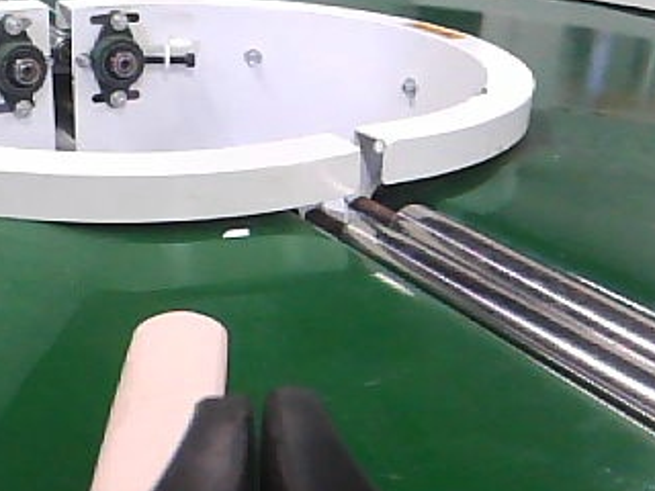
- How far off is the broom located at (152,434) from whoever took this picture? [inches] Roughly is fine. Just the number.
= 13
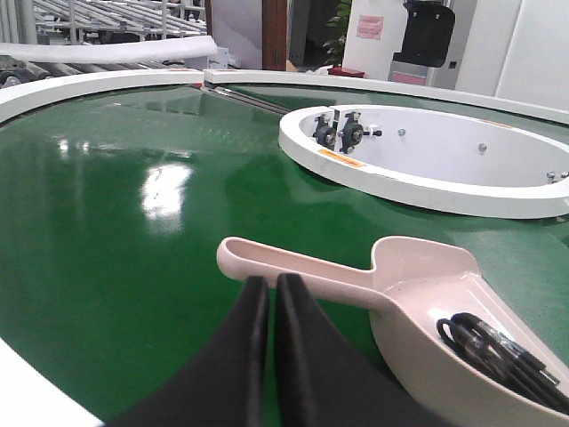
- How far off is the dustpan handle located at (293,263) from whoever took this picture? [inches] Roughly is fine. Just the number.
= 12
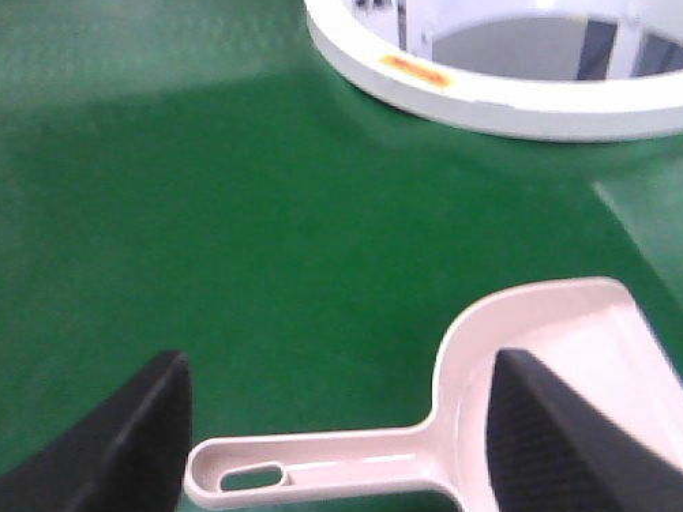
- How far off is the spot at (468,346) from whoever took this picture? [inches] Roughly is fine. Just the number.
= 16
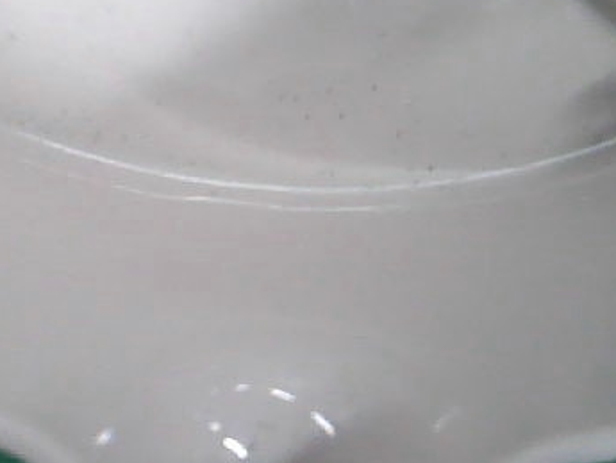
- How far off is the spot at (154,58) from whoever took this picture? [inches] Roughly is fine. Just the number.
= 6
